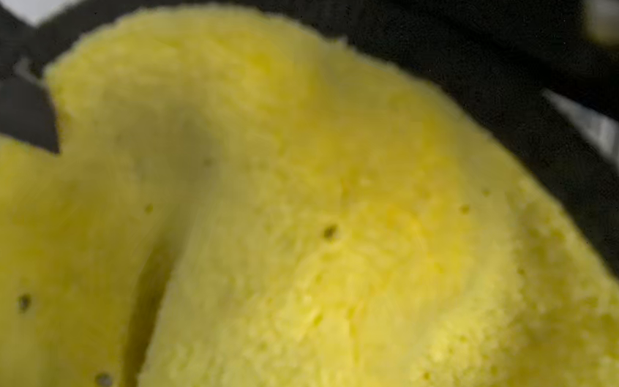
Operator: Tell me the distance from the viewpoint to the cloth located at (279, 324). [metres] No need to be exact. Tell me briefly.
Robot: Estimated at 0.06 metres.
Operator: How far from the camera would you say the point at (537, 344) is, in metres? No need to be exact. Tell me briefly.
Robot: 0.06 metres from the camera.
Operator: The point at (259, 150) — depth, in metres? No need to be exact. Answer in a sentence.
Robot: That's 0.06 metres.
Operator: Let me check the distance from the point at (537, 344) to the cloth located at (279, 324). [metres] No need to be exact. Tell me briefly.
Robot: Around 0.03 metres, point to point.
Operator: Checking: how far is the point at (259, 84) from my camera right now, in metres? No need to be exact. Answer in a sentence.
Robot: It's about 0.06 metres away.
Operator: How far back from the lens is the point at (456, 251), in metres? No need to be exact. Answer in a sentence.
Robot: The camera is 0.06 metres from the point at (456, 251).
Operator: How far is the point at (265, 99) to the point at (456, 251), in metres? No need to be exact. Tell me briefly.
Robot: Best guess: 0.03 metres.
Operator: I want to know how far the point at (190, 26) is from the camera. [metres] No need to be exact. Tell me briefly.
Robot: 0.06 metres from the camera.
